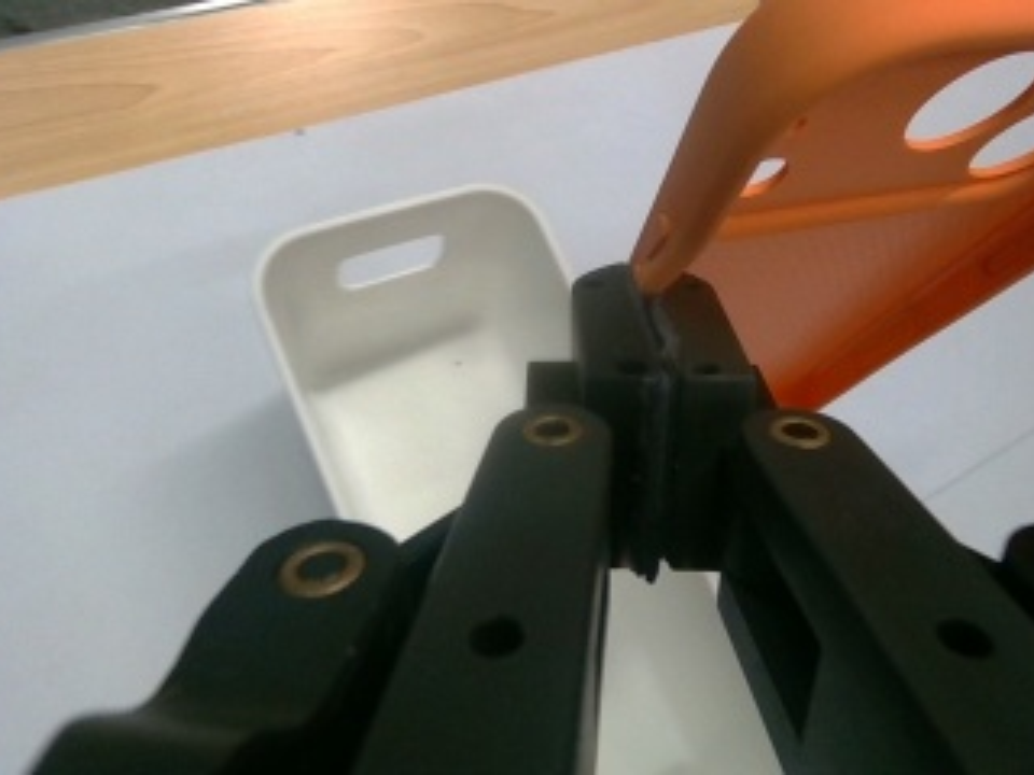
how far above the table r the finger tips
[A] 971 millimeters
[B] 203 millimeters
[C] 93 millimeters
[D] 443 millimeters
B

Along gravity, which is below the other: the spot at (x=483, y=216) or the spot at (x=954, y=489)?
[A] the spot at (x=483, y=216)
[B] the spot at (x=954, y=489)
B

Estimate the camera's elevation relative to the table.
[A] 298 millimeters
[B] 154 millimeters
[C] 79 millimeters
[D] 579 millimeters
A

